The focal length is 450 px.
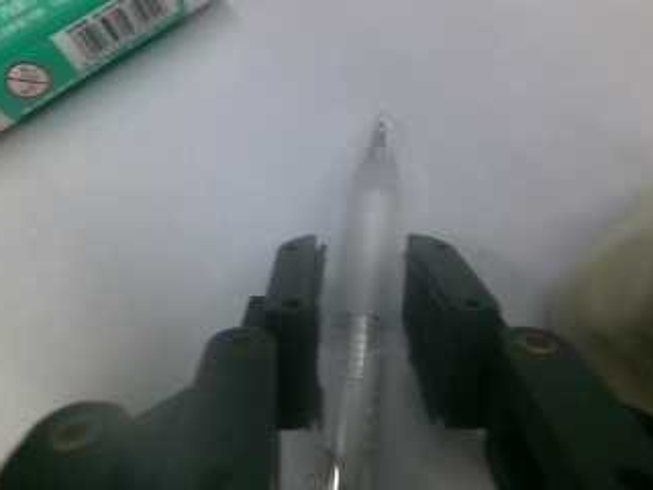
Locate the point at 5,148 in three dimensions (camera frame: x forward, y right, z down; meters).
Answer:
(0.123, -0.091, -0.027)

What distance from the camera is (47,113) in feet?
0.412

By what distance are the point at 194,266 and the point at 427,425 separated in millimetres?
69

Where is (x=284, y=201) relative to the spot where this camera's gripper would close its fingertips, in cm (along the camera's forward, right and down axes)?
(0.6, -1.9, -1.8)

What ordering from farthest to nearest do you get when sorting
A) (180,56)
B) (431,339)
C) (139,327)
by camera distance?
(180,56) > (139,327) > (431,339)

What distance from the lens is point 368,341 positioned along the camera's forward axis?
3.58 inches

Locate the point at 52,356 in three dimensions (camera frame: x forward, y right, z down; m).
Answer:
(0.109, -0.068, 0.028)

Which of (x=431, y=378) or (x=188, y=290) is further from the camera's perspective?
(x=188, y=290)

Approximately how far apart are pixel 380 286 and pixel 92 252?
7.5 centimetres

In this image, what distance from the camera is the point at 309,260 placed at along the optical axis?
0.086m

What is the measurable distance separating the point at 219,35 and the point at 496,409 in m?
0.123

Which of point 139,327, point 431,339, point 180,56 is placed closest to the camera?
point 431,339

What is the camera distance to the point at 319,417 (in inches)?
3.44

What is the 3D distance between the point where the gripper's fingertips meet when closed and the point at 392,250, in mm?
11

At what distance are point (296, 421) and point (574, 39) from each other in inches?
5.16

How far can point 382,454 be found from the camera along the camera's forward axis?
102 mm

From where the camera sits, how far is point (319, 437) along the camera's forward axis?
0.088 metres

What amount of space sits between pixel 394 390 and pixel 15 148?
4.82 inches

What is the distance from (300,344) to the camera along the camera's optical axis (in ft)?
0.241

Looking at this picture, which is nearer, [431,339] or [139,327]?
[431,339]

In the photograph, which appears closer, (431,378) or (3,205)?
(431,378)

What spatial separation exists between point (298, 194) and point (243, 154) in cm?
2.0

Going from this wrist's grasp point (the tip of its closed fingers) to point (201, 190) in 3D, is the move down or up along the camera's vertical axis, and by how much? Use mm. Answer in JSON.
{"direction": "up", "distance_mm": 21}

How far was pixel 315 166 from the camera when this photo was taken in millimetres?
121

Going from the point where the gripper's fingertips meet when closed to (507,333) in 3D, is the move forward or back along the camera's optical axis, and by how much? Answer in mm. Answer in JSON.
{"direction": "back", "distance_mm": 43}

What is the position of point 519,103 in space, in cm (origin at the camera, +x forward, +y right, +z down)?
(12.5, 5.4, -4.0)

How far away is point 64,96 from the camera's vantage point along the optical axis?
127 mm
